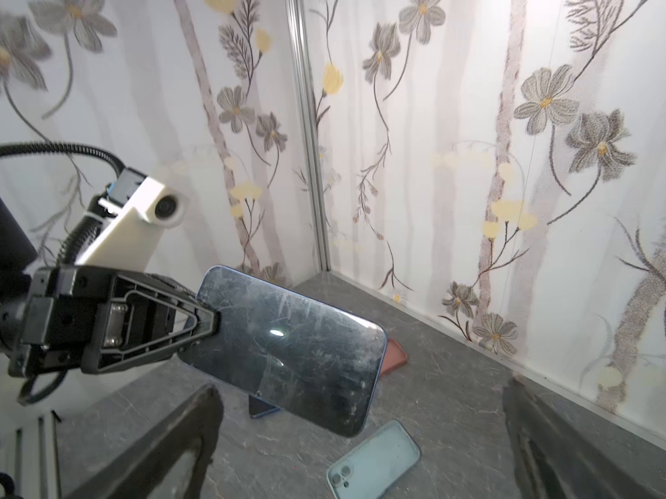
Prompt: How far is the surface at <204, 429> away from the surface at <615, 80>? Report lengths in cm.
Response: 60.1 centimetres

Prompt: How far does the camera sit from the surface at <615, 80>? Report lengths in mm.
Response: 366 millimetres

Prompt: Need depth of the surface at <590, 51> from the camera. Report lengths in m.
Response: 0.377 metres

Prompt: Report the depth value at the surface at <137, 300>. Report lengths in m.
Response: 0.226 metres

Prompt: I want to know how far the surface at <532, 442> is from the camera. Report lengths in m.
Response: 0.076 metres

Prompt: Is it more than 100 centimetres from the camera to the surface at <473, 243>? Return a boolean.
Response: False

